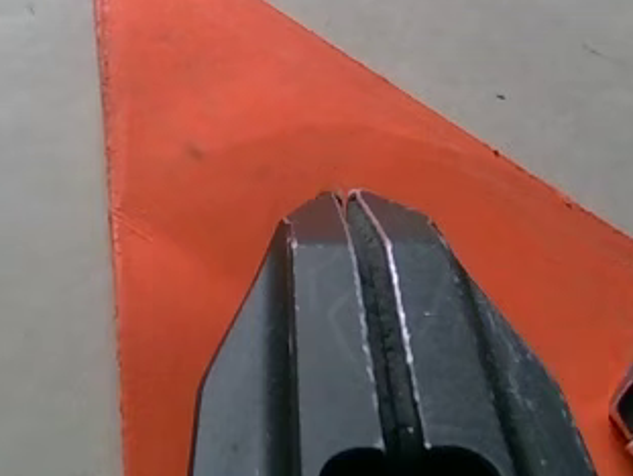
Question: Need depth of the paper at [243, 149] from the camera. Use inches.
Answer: 4.0 in

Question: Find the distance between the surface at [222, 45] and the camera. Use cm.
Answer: 11.0 cm

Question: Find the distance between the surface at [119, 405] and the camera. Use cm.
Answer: 8.6 cm

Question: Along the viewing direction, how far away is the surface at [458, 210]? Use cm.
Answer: 10.7 cm

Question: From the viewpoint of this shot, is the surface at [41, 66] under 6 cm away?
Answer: No

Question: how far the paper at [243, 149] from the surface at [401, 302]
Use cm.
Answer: 4.1 cm

